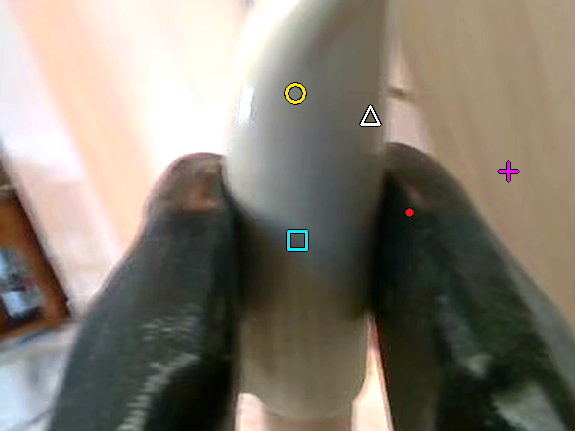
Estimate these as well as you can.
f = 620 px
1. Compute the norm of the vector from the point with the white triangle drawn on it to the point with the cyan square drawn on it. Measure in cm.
1.8
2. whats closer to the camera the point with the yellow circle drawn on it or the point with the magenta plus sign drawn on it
point with the yellow circle drawn on it
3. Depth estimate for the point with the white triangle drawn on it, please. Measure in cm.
7.2
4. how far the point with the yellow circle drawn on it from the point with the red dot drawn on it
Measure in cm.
2.0
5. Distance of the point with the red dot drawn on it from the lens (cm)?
7.4
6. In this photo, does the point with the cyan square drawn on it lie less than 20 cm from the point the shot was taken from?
yep
